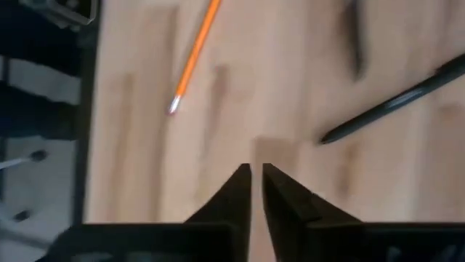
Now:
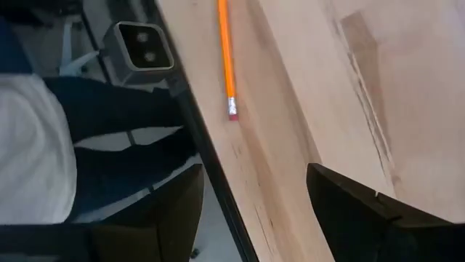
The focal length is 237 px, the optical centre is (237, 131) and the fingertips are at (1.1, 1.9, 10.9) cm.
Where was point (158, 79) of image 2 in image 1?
[73, 22]
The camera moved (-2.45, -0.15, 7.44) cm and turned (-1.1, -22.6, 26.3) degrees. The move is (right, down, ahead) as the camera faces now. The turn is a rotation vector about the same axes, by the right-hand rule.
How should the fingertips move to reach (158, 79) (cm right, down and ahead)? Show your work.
In image 1: (73, 22)
Lens distortion: small
Corrected for the turn = (73, 22) rotated by (1.1, 22.6, -26.3) degrees = (159, 88)
Parallax in y = 88 - 79 = 9 px, too small to triangulate
Depth by eye: about 22.1 cm
Right of the camera = (x - centre x) * depth / focal length = (158 - 237) * 22.1 / 237 = -7.4 cm
Down from the camera = (y - centre y) * depth / focal length = (79 - 131) * 22.1 / 237 = -4.8 cm
Offset = (right, down, depth) - fingertips = (-7.4, -4.8, 22.1) - (1.1, 1.9, 10.9) = (-8.5, -6.7, 11.2) cm
Would closing now pinch that exact spot? no
